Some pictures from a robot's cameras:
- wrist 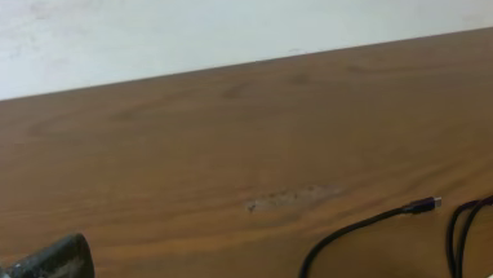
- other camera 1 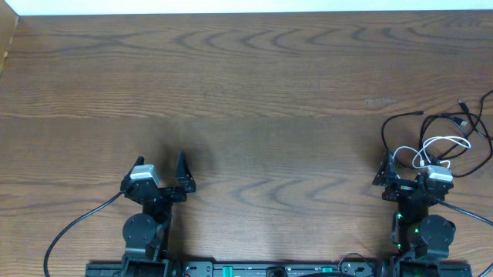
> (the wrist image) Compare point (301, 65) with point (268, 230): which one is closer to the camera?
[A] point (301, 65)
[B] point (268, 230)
B
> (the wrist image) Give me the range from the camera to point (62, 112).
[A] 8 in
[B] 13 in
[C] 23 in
C
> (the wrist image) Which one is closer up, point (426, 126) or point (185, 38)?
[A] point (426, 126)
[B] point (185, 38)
A
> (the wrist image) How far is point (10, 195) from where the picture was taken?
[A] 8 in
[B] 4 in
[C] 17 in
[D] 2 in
C
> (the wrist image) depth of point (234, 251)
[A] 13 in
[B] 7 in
A
